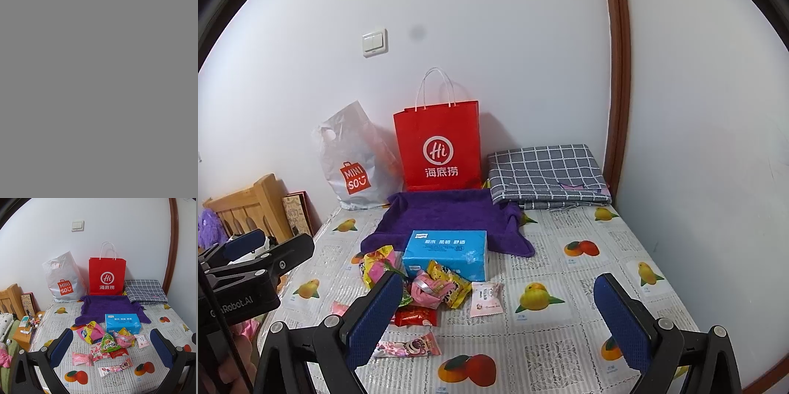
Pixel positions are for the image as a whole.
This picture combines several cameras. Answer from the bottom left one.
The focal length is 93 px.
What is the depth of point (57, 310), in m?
0.493
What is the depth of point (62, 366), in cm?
24.2
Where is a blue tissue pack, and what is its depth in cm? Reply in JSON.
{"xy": [122, 324], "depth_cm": 38.4}
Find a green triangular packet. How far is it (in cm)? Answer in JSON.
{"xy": [110, 343], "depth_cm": 29.7}
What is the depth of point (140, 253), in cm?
63.2
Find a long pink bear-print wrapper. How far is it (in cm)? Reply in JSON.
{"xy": [116, 366], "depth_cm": 26.4}
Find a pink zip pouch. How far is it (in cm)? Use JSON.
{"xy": [122, 341], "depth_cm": 31.1}
